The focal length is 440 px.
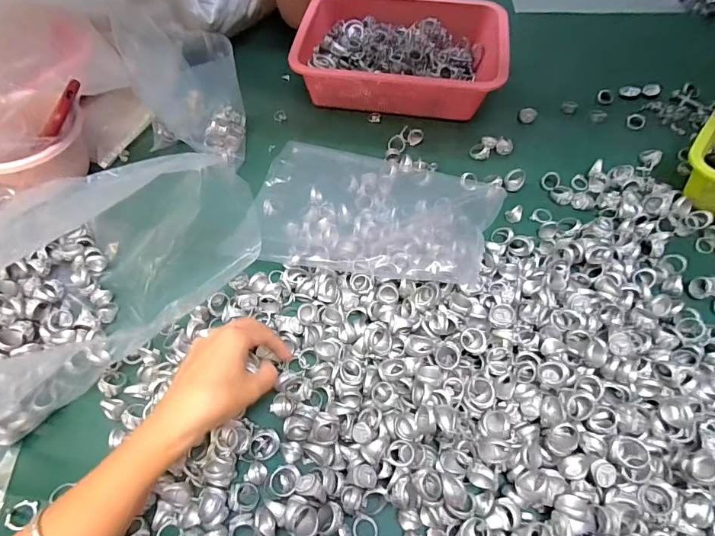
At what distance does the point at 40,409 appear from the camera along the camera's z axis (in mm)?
394

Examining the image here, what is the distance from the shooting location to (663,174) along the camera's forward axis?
0.629 meters

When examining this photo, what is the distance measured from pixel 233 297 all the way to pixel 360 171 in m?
0.244

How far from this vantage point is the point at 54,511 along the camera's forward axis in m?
0.269

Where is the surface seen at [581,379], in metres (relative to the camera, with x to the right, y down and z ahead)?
(0.207, 0.105, 0.418)

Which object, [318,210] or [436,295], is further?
[318,210]

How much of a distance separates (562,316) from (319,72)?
464mm

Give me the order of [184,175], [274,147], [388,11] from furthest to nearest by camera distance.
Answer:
[388,11], [274,147], [184,175]

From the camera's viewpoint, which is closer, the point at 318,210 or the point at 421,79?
the point at 318,210

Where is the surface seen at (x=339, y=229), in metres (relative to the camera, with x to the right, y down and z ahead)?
(-0.023, -0.046, 0.535)

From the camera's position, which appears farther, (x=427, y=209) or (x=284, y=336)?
(x=427, y=209)

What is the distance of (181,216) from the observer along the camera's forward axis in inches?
17.54

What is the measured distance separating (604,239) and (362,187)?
0.295 m

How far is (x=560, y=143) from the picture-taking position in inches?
26.33

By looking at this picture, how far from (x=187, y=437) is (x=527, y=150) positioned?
1.923 feet

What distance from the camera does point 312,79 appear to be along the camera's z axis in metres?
0.646

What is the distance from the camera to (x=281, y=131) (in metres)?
0.662

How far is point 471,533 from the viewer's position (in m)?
0.352

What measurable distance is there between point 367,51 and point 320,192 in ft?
0.871

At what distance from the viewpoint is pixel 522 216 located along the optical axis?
0.576 m

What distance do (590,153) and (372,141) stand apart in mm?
310

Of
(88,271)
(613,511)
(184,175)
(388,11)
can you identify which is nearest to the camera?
(613,511)

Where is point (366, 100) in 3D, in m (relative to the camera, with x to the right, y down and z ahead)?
(0.011, -0.249, 0.666)
